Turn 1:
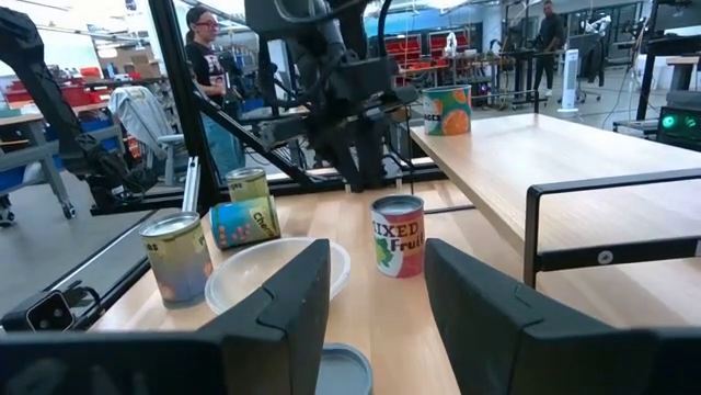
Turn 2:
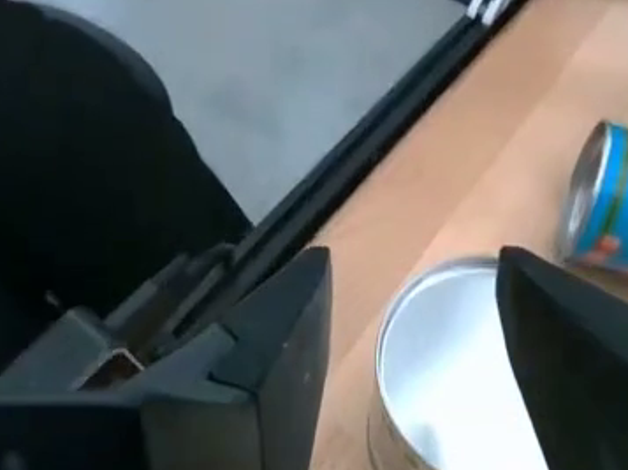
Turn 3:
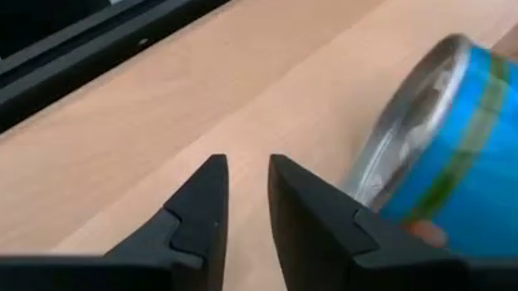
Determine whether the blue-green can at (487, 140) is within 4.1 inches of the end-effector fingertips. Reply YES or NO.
YES
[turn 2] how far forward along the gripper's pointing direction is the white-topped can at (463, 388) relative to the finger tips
1.1 inches.
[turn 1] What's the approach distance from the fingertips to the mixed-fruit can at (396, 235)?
I'd say 10.8 inches.
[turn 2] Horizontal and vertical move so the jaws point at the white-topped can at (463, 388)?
Correction is 0.6 inches to the right and 1.9 inches down.
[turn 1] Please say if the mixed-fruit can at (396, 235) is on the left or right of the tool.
Right.
